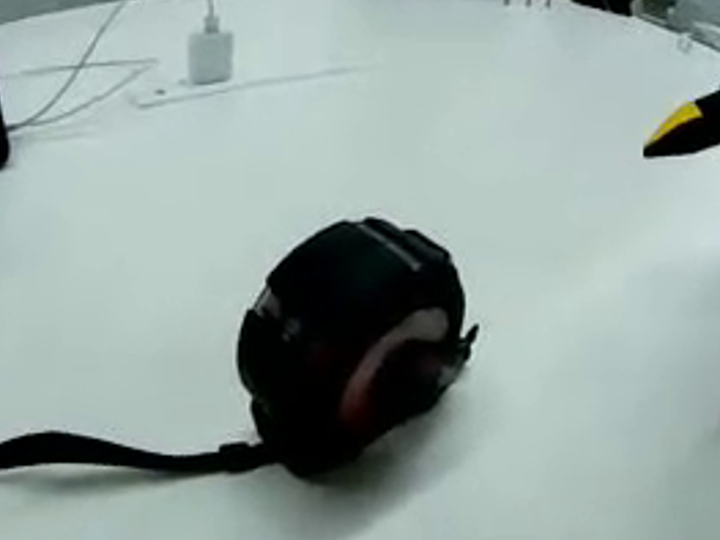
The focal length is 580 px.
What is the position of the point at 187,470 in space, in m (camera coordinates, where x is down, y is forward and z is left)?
(0.076, 0.205, 0.066)

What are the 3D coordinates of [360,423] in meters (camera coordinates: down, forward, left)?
(0.055, 0.203, 0.000)

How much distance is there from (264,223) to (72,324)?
136 millimetres

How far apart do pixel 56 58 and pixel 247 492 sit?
2.167 feet

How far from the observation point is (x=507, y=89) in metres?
0.658

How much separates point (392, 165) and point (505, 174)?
93 mm

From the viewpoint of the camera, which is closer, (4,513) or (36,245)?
(4,513)

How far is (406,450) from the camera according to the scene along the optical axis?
0.226 m

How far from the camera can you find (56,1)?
917 millimetres

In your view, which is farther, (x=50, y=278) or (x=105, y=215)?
(x=105, y=215)

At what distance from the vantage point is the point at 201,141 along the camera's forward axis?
0.446m

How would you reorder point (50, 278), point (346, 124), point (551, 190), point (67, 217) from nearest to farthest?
point (50, 278) → point (67, 217) → point (551, 190) → point (346, 124)

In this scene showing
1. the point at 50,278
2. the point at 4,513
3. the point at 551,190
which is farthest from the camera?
the point at 551,190

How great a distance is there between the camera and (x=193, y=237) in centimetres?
33.3

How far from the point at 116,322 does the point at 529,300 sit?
22.3cm

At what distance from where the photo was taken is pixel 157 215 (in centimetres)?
35.0

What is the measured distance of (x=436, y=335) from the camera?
209 mm

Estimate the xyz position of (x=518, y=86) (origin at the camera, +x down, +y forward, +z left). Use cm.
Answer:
(-23.0, 67.8, -19.8)

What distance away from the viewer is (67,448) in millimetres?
185

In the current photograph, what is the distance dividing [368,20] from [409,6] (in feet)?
0.699

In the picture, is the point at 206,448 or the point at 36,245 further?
the point at 36,245

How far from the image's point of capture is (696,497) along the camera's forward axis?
21.4cm

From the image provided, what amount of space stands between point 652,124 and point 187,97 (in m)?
0.549
